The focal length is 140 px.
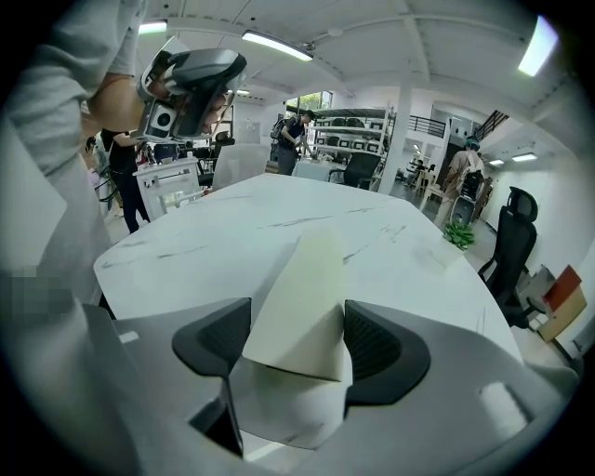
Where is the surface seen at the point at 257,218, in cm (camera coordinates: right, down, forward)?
(-7.7, -2.4, 27.6)

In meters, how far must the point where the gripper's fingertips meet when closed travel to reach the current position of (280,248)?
0.103

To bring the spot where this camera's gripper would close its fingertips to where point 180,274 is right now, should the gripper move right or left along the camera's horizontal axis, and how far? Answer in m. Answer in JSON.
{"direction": "left", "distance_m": 0.134}

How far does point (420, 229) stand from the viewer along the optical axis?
315 millimetres

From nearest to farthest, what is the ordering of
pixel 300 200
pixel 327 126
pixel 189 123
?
pixel 189 123, pixel 300 200, pixel 327 126

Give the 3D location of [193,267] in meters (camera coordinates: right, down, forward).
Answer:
(-0.131, 0.047, 0.153)

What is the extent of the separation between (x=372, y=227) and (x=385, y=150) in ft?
10.406

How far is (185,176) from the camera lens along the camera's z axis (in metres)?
1.202

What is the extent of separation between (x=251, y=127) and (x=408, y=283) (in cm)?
652.0

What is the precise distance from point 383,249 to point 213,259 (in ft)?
0.881

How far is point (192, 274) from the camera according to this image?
14.4 centimetres

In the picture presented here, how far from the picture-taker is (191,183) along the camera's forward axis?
114.5cm

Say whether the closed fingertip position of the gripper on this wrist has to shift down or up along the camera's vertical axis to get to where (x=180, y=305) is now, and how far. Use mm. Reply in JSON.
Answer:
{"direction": "down", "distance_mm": 23}

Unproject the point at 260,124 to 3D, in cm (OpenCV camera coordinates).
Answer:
(-148.3, -444.8, 495.1)

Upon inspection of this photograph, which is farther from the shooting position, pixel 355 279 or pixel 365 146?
pixel 365 146

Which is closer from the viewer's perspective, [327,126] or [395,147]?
[395,147]

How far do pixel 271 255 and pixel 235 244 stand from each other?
2.35 inches

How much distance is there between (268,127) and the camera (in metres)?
5.195

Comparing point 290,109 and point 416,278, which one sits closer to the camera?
point 416,278

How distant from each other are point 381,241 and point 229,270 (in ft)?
0.860

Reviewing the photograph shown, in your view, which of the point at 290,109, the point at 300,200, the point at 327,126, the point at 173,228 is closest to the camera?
the point at 173,228

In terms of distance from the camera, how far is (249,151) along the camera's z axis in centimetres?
82.0

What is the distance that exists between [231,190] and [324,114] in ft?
12.651

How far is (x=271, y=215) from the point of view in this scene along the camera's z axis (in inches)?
11.59

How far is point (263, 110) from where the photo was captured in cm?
476.5

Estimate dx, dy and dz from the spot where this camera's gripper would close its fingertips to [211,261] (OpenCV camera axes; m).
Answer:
(-0.105, -0.012, 0.060)

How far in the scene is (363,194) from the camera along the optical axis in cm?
51.8
